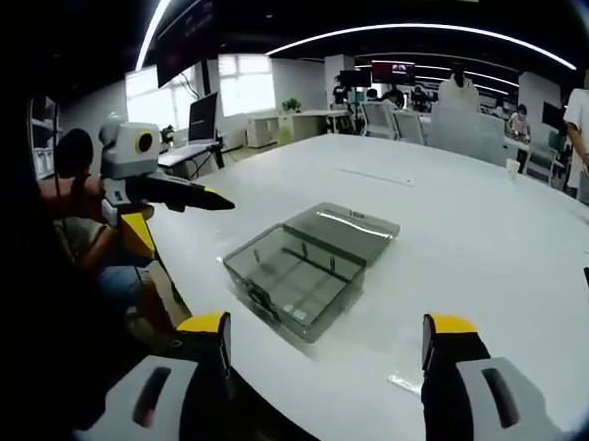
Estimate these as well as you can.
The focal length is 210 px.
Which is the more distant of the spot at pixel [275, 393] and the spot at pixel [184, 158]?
spot at pixel [184, 158]
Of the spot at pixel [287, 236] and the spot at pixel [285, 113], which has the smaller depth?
spot at pixel [287, 236]
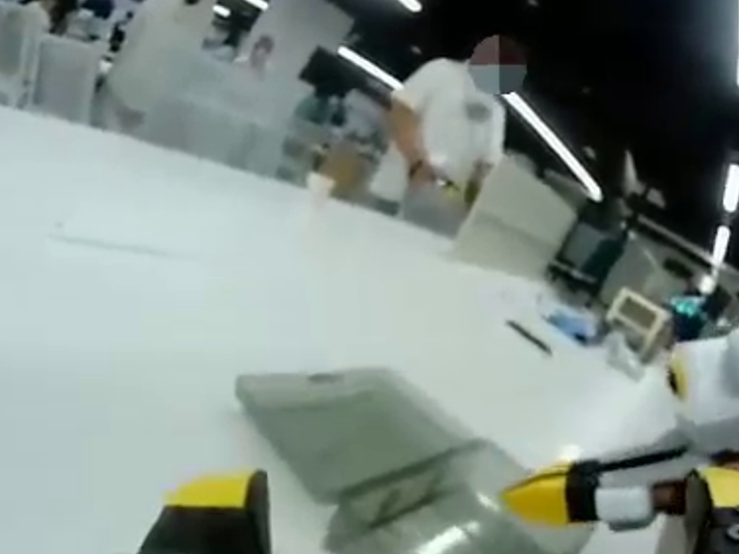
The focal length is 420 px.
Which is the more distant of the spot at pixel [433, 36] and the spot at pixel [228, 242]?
spot at pixel [433, 36]
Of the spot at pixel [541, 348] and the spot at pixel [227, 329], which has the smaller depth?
spot at pixel [227, 329]
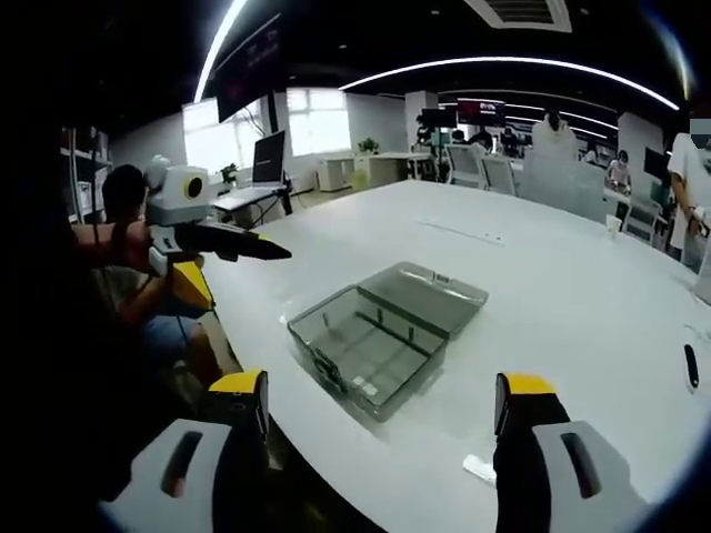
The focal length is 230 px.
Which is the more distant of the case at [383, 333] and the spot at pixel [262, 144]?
spot at pixel [262, 144]
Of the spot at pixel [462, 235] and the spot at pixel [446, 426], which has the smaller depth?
spot at pixel [446, 426]
